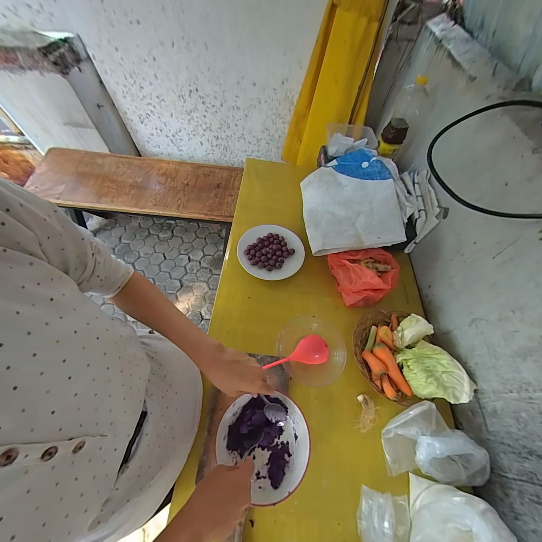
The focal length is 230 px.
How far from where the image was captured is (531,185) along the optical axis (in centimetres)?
42.1

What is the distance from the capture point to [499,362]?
0.449m

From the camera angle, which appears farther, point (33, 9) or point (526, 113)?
point (33, 9)

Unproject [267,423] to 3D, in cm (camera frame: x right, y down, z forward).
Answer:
(-0.7, 30.0, 44.7)

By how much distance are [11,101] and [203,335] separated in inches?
62.99

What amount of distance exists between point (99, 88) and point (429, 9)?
1.383m

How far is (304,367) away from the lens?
0.525 metres

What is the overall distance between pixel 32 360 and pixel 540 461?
0.697 m

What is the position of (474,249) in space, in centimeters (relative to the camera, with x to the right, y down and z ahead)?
(46.7, -5.0, 52.2)

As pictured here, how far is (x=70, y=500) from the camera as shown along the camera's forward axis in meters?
0.198

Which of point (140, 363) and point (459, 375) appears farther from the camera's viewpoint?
point (459, 375)

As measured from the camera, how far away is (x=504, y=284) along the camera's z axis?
45.3 centimetres

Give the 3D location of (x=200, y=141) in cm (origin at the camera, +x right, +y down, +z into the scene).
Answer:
(-39.8, -72.5, 127.7)

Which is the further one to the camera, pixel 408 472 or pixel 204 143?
pixel 204 143

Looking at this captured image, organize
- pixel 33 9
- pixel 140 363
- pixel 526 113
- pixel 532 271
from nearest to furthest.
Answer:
pixel 140 363
pixel 532 271
pixel 526 113
pixel 33 9

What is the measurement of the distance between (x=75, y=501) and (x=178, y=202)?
44.45 inches

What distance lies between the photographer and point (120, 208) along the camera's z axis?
113.9 centimetres

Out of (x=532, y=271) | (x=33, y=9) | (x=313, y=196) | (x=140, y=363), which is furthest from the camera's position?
(x=33, y=9)

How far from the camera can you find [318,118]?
1.054 meters

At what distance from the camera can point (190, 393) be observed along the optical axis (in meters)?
0.410

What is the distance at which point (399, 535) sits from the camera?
401mm

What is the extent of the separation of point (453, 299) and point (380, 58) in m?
0.972

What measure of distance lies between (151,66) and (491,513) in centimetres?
167.0
